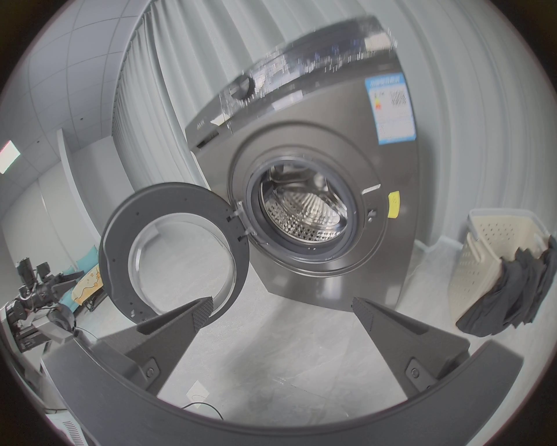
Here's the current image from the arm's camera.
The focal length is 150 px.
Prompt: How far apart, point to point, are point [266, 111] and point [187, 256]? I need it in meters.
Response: approximately 1.756 m

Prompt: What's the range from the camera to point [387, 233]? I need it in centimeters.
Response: approximately 29.6 cm

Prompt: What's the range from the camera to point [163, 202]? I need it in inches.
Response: approximately 12.8 in

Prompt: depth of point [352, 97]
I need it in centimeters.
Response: approximately 19.1 cm

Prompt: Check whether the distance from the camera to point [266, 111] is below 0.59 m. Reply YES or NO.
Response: YES

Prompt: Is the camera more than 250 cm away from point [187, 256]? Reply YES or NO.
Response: NO

